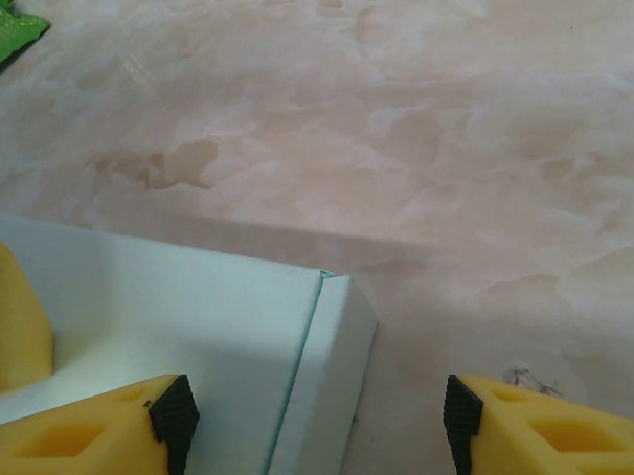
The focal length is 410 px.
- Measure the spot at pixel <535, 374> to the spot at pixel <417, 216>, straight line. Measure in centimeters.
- 5.9 centimetres
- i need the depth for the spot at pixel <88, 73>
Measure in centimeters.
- 25.6 centimetres
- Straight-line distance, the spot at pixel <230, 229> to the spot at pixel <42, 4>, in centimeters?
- 30.3 centimetres
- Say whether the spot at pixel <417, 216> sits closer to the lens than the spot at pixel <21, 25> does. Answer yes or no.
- yes
